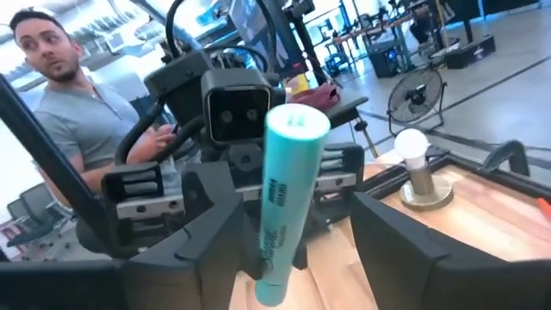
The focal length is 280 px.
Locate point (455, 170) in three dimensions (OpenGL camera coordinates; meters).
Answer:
(0.396, -0.031, -0.600)

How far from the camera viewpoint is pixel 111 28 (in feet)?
13.29

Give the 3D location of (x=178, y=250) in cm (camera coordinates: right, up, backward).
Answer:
(-2.1, -2.1, -6.2)

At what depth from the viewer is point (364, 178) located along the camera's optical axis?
0.72 metres

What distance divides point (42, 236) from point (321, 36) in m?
5.47

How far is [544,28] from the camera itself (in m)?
3.60

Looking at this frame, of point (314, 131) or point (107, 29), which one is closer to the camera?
point (314, 131)

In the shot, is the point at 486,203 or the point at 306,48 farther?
the point at 306,48

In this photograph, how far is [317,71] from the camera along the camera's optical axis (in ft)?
4.30

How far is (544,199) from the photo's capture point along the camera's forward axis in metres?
0.44

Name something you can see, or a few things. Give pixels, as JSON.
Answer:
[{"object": "person", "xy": [59, 95]}]

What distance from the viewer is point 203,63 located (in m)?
0.24

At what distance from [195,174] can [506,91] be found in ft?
11.23

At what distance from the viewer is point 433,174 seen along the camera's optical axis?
0.63 m

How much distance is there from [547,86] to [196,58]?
3.30 meters

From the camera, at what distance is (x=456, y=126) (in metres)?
2.47

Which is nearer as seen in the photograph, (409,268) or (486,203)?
(409,268)

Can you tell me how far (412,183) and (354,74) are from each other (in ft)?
17.23
